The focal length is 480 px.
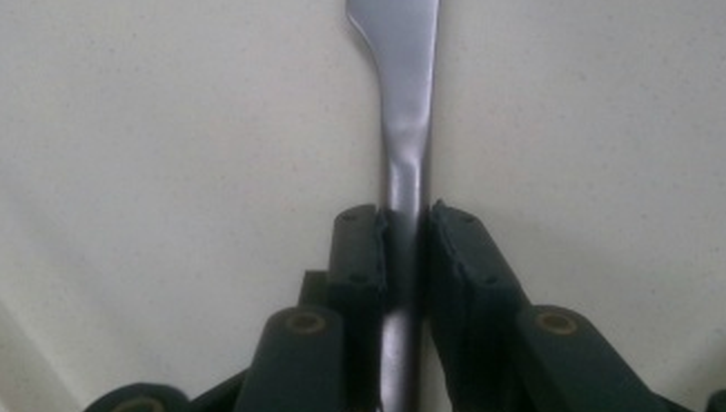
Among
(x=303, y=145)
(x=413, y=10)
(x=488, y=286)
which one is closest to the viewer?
(x=488, y=286)

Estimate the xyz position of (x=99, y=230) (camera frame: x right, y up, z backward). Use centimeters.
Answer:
(-6.9, -0.6, -12.5)

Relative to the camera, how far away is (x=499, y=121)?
109 millimetres

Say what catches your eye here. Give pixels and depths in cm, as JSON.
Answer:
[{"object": "tray", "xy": [110, 112], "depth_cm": 12.5}]

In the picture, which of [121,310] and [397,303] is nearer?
[397,303]

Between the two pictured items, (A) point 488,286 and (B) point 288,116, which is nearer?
(A) point 488,286

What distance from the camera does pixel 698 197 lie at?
0.333 feet

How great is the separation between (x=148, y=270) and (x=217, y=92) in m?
0.049

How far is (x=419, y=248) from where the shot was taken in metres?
0.093

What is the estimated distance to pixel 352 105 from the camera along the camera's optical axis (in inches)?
4.52

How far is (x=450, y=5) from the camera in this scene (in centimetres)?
10.8

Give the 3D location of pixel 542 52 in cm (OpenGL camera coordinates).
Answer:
(4.0, 3.4, -10.8)

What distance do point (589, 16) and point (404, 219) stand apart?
62mm

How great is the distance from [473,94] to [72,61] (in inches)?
4.08

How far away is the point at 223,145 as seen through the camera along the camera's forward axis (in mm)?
120

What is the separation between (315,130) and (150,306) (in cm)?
6.2

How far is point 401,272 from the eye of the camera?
3.66 inches

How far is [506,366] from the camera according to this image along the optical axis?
0.073 meters
